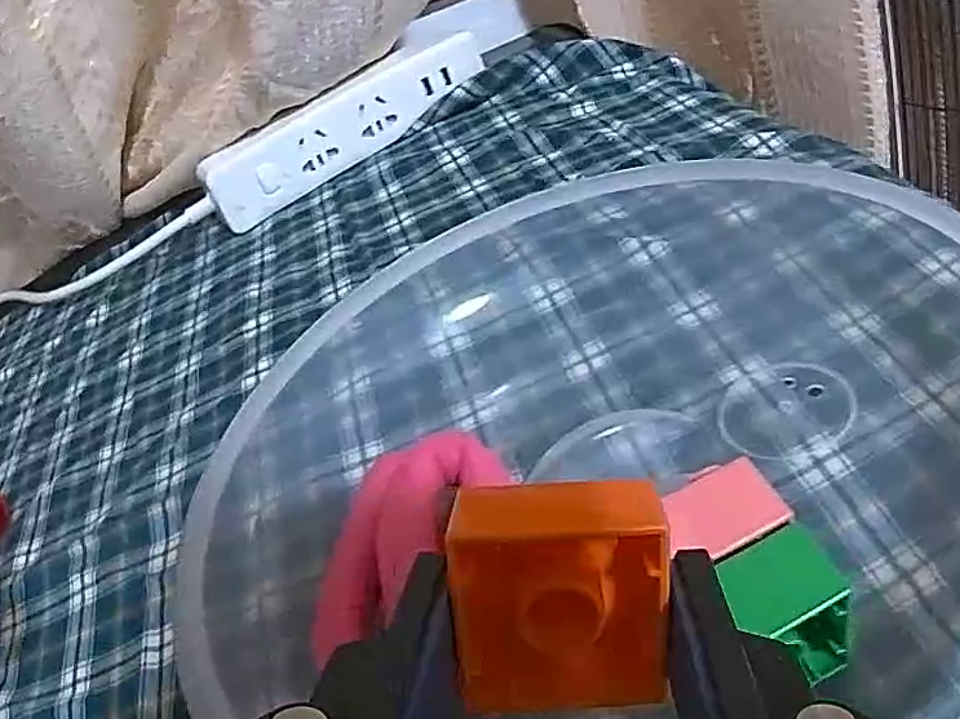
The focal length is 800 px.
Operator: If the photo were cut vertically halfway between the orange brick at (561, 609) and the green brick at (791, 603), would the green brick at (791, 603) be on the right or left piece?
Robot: right
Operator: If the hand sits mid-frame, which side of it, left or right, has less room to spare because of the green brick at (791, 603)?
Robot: right
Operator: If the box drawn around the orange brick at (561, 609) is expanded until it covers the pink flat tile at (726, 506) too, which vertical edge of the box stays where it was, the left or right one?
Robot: left
